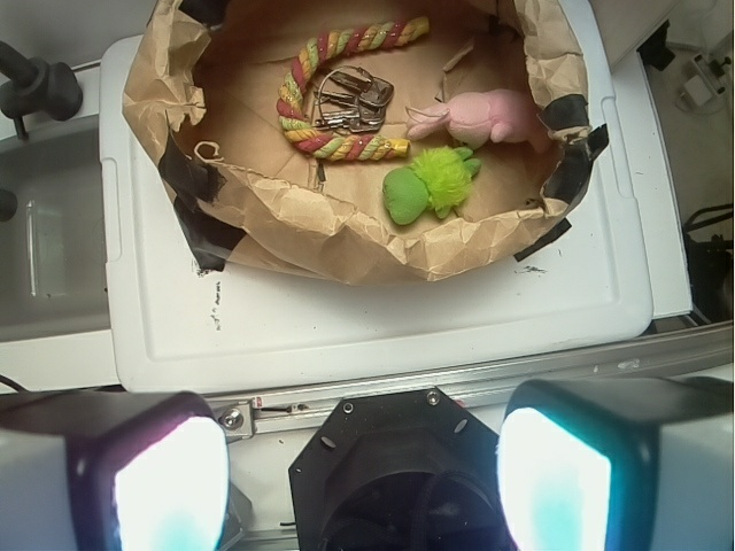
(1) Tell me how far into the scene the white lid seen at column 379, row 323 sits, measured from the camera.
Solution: 0.301 m
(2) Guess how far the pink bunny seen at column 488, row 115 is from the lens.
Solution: 0.251 m
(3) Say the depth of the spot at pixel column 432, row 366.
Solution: 0.298 m
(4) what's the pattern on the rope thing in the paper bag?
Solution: it has twisted stripes in red, yellow and green.
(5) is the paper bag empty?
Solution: no, there are things in it
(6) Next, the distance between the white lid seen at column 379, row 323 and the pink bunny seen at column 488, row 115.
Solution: 0.169 m
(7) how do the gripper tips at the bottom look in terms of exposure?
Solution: very bright and overexposed
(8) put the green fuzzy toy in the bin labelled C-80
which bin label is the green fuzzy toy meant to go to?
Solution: it should go in the bin labelled C-80.
